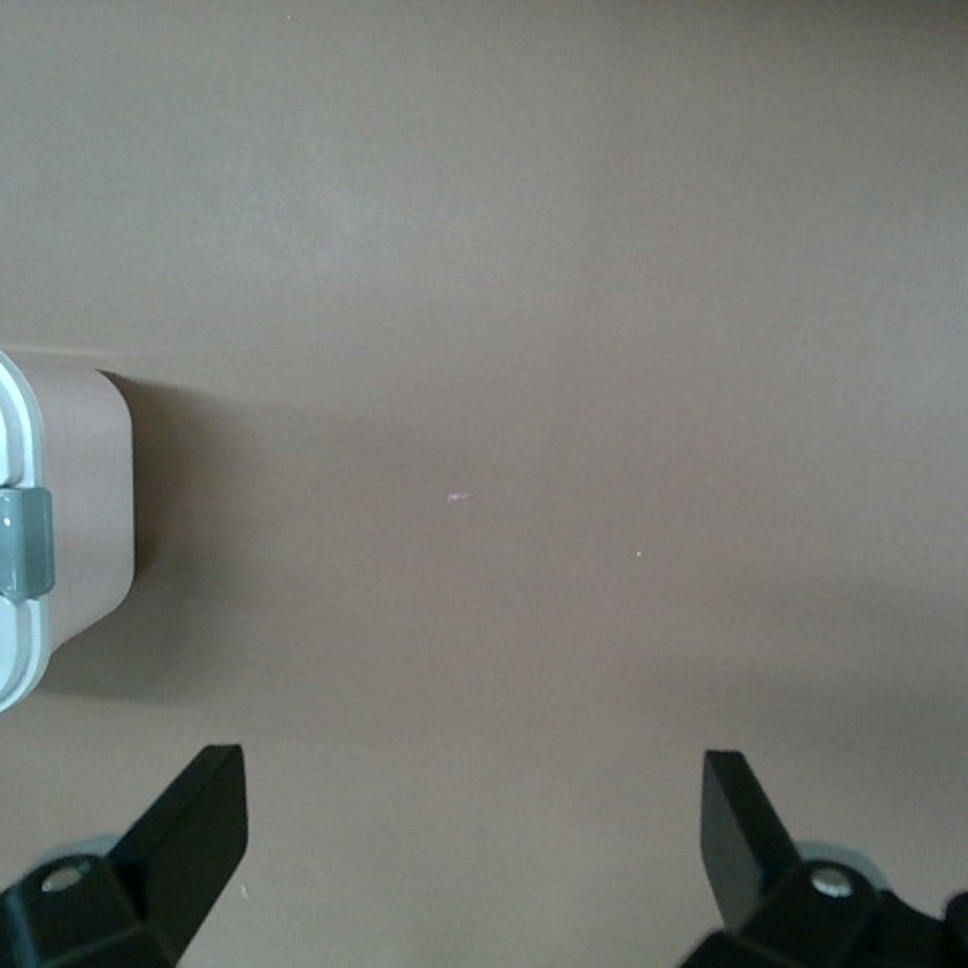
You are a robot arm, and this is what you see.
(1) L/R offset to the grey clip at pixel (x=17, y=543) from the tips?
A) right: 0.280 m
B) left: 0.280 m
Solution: B
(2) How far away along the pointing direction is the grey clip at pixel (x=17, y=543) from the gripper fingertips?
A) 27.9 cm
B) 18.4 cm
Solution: A
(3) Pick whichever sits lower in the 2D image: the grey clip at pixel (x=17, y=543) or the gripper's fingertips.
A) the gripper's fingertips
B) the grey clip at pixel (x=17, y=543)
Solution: A
